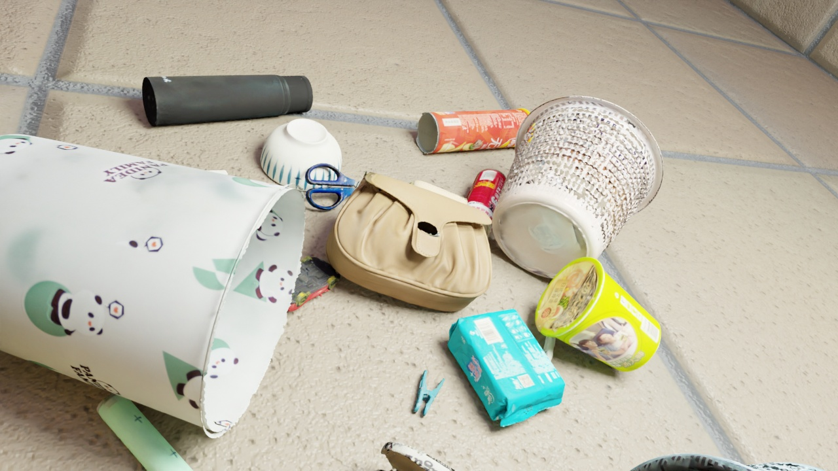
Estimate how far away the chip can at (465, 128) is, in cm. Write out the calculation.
Opposite edges: (417, 126), (523, 121)
Physical size across the line of sight ≈ 18.5 cm
Size in pixels = sqrt((523 - 417)^2 + (126 - 121)^2) = 106 px
Focal length ≈ 600 px
Depth = focal length * physical size / size in pixels = 600 * 18.5 / 106 = 104.7 cm
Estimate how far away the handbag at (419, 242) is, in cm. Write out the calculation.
Opposite edges: (335, 219), (492, 271)
Physical size across the line of sight ≈ 20.3 cm
Size in pixels = sqrt((492 - 335)^2 + (271 - 219)^2) = 165 px
Depth = focal length * physical size / size in pixels = 600 * 20.3 / 165 = 73.8 cm
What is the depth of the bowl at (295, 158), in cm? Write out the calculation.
Opposite edges: (265, 174), (330, 133)
Physical size across the line of sight ≈ 11.0 cm
Size in pixels = sqrt((330 - 265)^2 + (174 - 133)^2) = 77 px
Depth = focal length * physical size / size in pixels = 600 * 11.0 / 77 = 85.7 cm
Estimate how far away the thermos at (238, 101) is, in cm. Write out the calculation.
Opposite edges: (142, 100), (312, 97)
Physical size across the line of sight ≈ 26.0 cm
Size in pixels = sqrt((312 - 142)^2 + (100 - 97)^2) = 170 px
Depth = focal length * physical size / size in pixels = 600 * 26.0 / 170 = 91.8 cm
